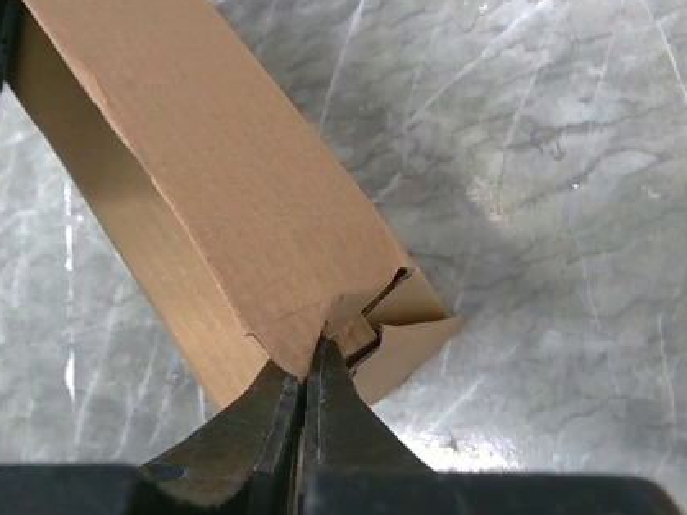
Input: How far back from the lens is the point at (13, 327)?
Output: 13.2 inches.
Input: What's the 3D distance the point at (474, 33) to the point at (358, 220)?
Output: 4.3 inches
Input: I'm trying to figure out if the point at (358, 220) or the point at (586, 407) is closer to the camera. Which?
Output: the point at (358, 220)
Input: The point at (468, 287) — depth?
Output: About 9.2 inches.
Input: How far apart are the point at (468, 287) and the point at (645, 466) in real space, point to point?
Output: They're about 3.2 inches apart.
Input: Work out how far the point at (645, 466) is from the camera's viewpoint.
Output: I'd estimate 8.1 inches.
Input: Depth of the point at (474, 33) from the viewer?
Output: It's roughly 9.3 inches from the lens.
